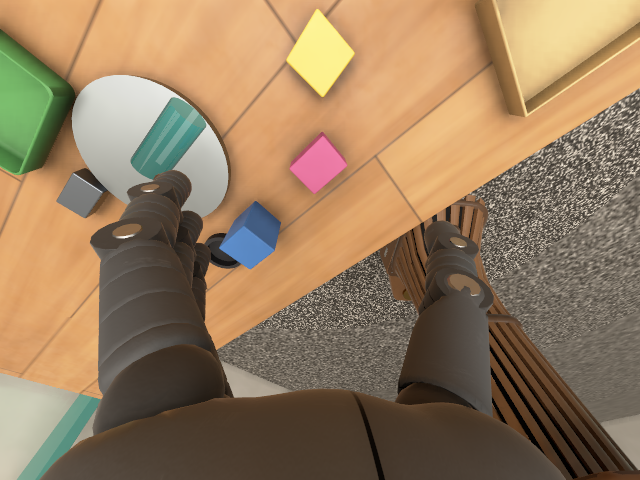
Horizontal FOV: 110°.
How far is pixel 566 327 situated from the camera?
1.878 meters

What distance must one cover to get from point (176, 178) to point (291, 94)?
195 millimetres

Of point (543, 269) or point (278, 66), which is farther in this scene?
point (543, 269)

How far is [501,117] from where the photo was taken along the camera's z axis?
0.873ft

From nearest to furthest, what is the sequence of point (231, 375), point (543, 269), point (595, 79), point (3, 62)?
point (3, 62), point (595, 79), point (543, 269), point (231, 375)

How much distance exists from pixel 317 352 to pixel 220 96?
211.7cm

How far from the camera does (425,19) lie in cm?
21.5

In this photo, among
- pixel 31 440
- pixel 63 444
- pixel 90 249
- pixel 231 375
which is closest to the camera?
pixel 90 249

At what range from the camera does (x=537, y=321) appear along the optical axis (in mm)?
1818

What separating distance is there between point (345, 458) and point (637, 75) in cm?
45.5

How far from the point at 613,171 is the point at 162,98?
1825 millimetres

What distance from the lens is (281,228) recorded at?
1.143 ft

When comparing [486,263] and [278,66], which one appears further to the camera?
[486,263]

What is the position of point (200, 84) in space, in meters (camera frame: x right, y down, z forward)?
(-0.128, -0.166, 0.241)

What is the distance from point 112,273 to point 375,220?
32.2 cm

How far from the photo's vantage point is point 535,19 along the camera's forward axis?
0.705ft

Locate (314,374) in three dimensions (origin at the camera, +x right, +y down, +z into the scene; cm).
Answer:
(-5.5, 134.7, 225.8)

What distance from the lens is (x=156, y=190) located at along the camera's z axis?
9.2cm

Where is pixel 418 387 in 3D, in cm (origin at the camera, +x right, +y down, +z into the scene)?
(2.7, 4.0, 6.1)

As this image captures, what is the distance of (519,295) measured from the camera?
1.625 meters

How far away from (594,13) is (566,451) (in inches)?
28.45

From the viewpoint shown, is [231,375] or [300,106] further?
[231,375]

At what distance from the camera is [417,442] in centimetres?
3.1
